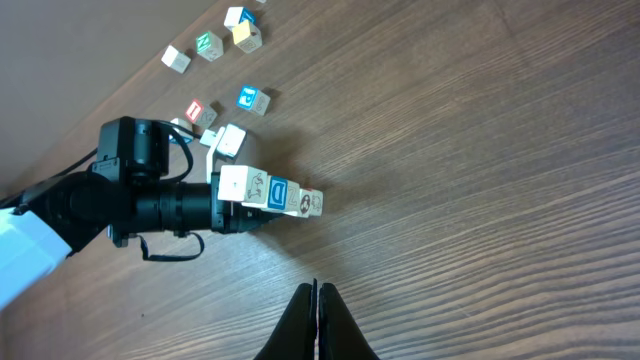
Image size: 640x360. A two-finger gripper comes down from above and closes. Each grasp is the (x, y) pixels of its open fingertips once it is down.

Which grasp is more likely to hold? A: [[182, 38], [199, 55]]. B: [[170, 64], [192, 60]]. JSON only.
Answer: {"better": "B", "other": "misses"}

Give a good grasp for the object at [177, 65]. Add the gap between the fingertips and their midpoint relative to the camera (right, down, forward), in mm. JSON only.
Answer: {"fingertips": [[175, 75], [183, 48]], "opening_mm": 50, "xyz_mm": [-244, -208, 572]}

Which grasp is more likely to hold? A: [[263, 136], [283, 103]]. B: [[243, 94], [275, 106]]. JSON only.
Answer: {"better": "B", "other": "misses"}

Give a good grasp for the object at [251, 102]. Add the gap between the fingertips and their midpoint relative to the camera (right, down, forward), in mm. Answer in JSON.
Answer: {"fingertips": [[247, 119], [266, 86]], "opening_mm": 53, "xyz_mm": [-86, -110, 469]}

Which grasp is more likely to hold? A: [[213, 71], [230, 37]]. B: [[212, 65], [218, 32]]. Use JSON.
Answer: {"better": "B", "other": "slips"}

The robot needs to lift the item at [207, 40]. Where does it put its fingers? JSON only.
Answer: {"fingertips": [[204, 64], [223, 33]]}

